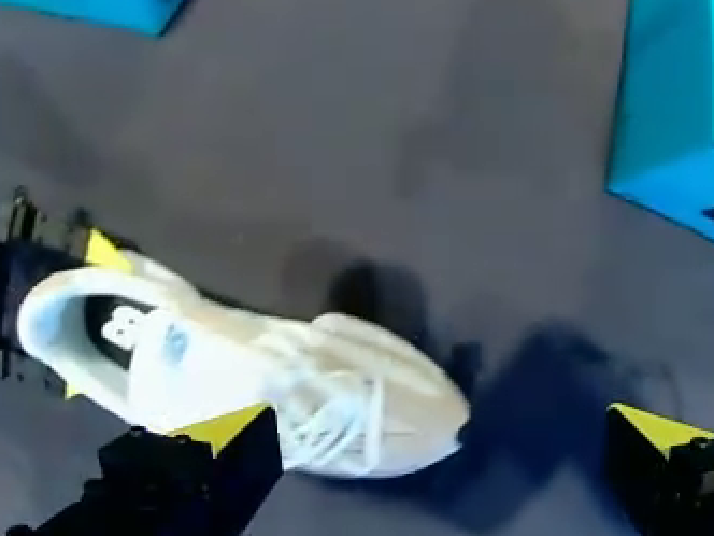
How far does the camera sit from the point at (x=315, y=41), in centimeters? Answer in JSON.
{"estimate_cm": 33.6}
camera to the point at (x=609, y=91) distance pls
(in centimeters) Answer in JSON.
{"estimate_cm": 34.7}
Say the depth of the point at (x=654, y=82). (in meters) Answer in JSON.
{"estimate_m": 0.288}
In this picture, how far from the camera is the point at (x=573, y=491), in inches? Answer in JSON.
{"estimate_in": 12.9}
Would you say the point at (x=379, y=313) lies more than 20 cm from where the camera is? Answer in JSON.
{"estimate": true}
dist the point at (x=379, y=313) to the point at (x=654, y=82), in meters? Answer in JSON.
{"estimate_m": 0.291}
